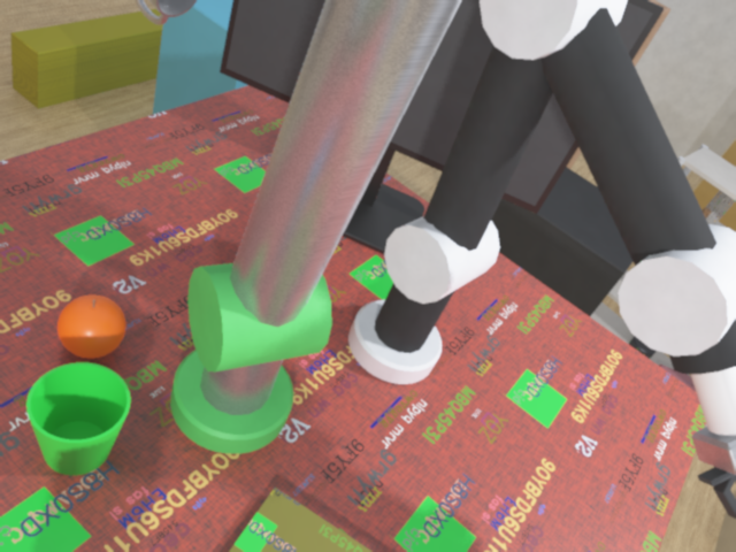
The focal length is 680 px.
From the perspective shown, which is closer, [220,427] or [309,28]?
[220,427]

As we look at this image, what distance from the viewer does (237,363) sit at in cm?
62.5

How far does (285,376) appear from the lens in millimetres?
770

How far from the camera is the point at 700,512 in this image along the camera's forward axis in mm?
2106

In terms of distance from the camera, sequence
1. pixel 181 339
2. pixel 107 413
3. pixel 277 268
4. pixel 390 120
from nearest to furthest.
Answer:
pixel 390 120
pixel 277 268
pixel 107 413
pixel 181 339

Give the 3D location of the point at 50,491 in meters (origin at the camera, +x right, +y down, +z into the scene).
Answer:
(-0.297, 0.202, 0.633)

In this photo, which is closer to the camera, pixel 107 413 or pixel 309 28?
pixel 107 413

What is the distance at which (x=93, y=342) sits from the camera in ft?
2.33

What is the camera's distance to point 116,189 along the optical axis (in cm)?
95.4

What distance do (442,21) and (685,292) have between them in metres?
0.32

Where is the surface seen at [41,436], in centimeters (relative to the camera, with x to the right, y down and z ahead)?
(-28.6, 14.1, 59.4)

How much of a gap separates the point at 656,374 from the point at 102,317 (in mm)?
799

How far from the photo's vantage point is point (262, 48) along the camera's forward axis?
0.97 m

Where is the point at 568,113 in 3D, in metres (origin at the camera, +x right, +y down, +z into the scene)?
(0.178, -0.144, 0.599)

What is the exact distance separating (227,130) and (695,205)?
30.85 inches

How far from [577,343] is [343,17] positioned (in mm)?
760

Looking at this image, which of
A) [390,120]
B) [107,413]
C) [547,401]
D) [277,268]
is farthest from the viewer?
[547,401]

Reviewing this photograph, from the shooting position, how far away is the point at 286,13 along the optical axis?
0.93 metres

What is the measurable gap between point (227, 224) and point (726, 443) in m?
0.68

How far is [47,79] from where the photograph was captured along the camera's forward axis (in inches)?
95.75

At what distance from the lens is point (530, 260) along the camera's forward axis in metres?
1.76

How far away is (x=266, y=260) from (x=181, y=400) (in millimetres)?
237
